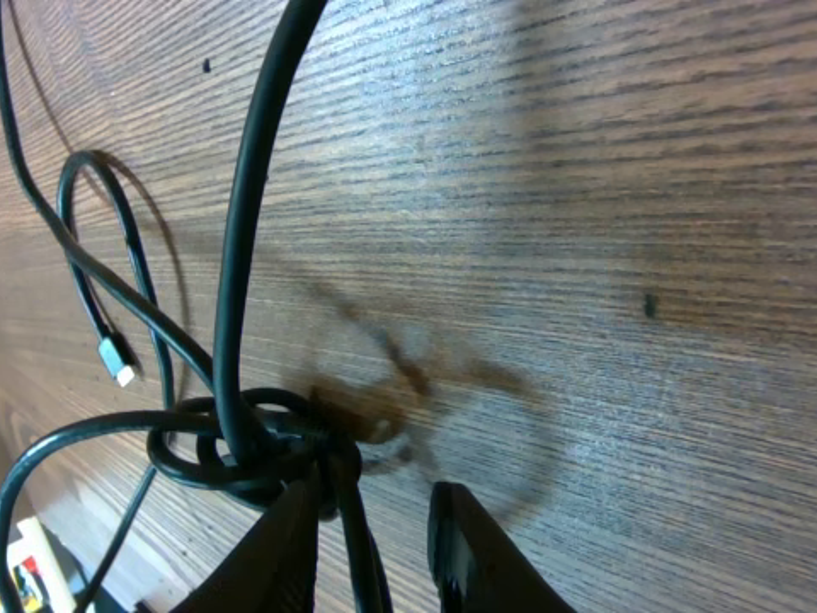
Should the end effector go left or right so it's aligned with the plug? Answer: Left.
would 0.1 m of forward travel leave the gripper short of the plug Answer: Yes.
